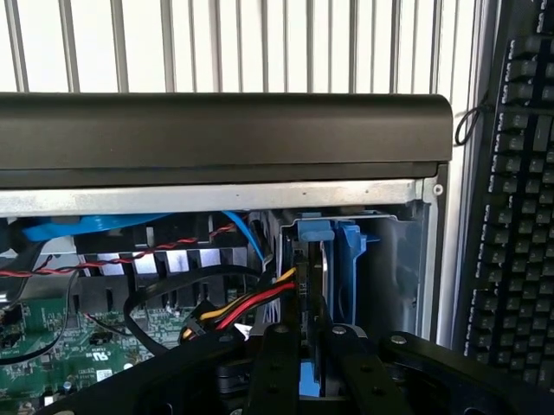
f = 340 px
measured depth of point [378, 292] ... 8.6 inches
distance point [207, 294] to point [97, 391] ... 6.3 inches
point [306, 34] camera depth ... 11.9 inches
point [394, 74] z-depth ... 12.5 inches
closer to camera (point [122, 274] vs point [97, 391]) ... point [97, 391]
